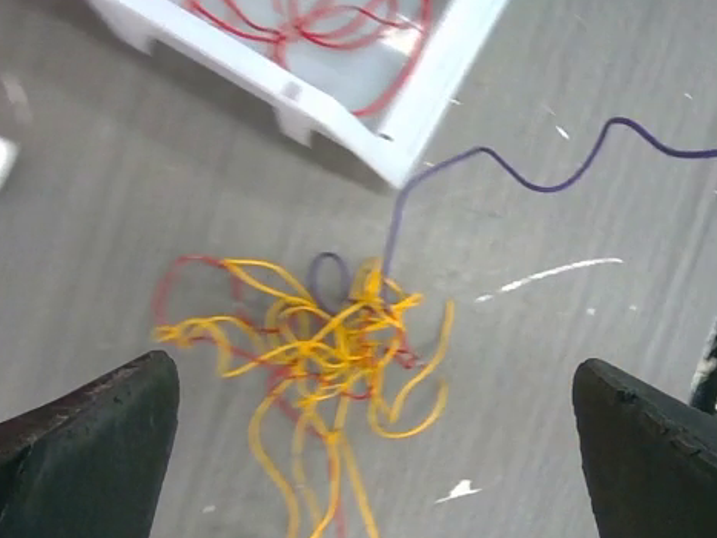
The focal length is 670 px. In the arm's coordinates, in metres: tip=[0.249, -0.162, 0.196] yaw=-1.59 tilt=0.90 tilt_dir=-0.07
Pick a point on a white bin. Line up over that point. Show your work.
White bin: at (313, 91)
Going straight down, the gripper lands at: (352, 333)
Gap right in the picture ≈ -0.017 m
Gap up in the picture ≈ 0.096 m
Picture right, in the arm's axes = (cos(yaw), sin(yaw)) = (cos(-1.59), sin(-1.59)) = (-0.019, -1.000)
Picture up, in the arm's axes = (-sin(yaw), cos(yaw)) = (1.000, -0.019)
Move = gap right × picture right + gap up × picture up = -0.017 × (-0.019, -1.000) + 0.096 × (1.000, -0.019) = (0.096, 0.015) m
Target = tip + move = (0.249, -0.162) + (0.096, 0.015) = (0.345, -0.147) m
Distance to move = √(0.096² + 0.015²) = 0.097 m
Lined up already (within 0.02 m)? 0.097 ≥ 0.02, so no
